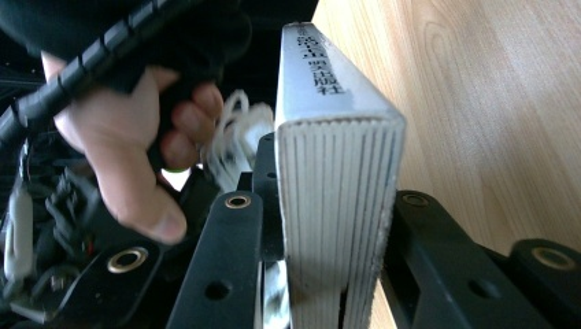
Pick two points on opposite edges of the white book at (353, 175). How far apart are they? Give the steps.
Real size ≈ 2.3 cm
Endpoints: (277, 174), (396, 177)
Apparent size = √((396 - 277)² + (177 - 174)²) = 119 px
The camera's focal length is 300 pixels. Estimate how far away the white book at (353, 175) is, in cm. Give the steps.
Depth = focal length · real size / apparent size = 300 · 2.3 / 119 = 5.8 cm
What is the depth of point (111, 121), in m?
0.14
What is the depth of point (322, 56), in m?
0.09
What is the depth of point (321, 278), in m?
0.07
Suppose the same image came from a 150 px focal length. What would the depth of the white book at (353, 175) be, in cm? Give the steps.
Depth = focal length · real size / apparent size = 150 · 2.3 / 119 = 2.9 cm
